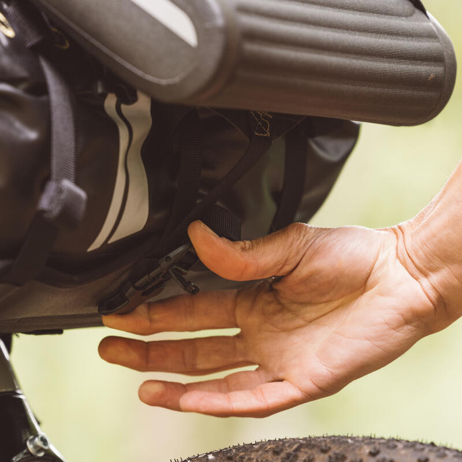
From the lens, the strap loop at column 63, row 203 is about three hundred eighty millimetres away.
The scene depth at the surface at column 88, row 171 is four hundred eight millimetres.
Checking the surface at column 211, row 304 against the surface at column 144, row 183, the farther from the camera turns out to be the surface at column 211, row 304.
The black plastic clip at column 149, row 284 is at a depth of four hundred sixty-seven millimetres.
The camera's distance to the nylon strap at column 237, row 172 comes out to four hundred fifty-two millimetres.
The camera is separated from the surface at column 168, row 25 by three hundred sixty-five millimetres.
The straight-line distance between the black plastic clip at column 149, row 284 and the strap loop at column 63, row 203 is one hundred three millimetres.
